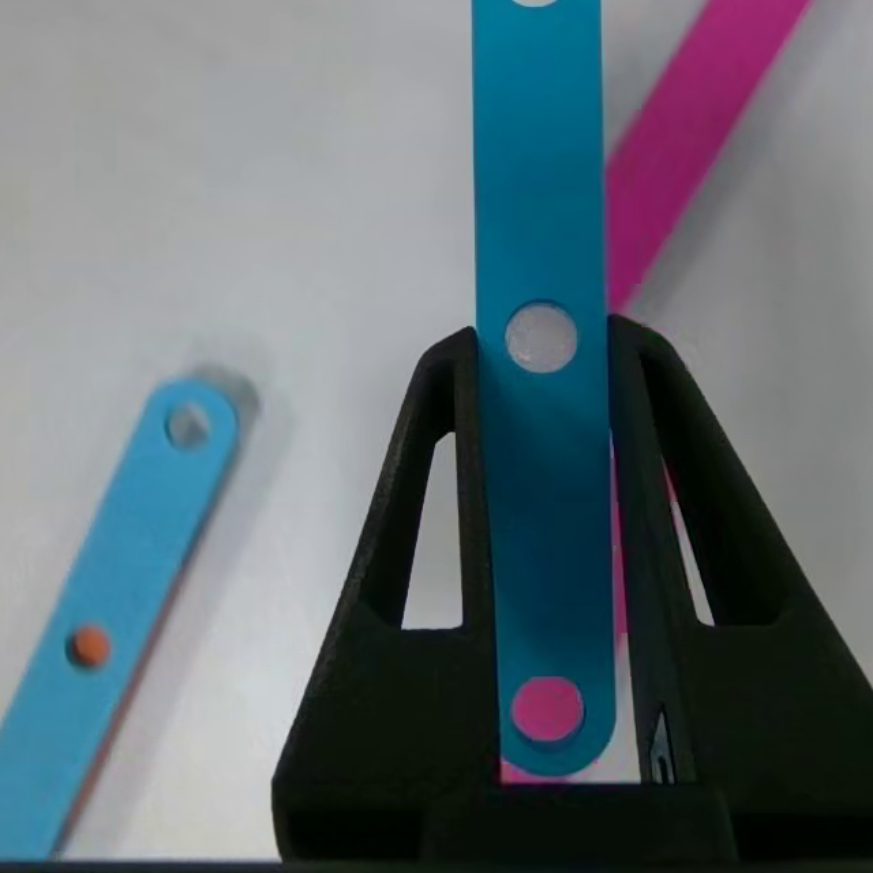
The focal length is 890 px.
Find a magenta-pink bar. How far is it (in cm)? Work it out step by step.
Location: (669, 148)
Edges: (673, 57), (747, 101)
Size in the image = sqrt((747 - 673)^2 + (101 - 57)^2) = 86 px
True size ≈ 1.8 cm
Depth = focal length * true size / size in the image = 890 * 1.8 / 86 = 18.6 cm
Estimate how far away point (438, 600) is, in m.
0.193
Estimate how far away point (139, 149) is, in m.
0.199
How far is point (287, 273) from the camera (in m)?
0.198
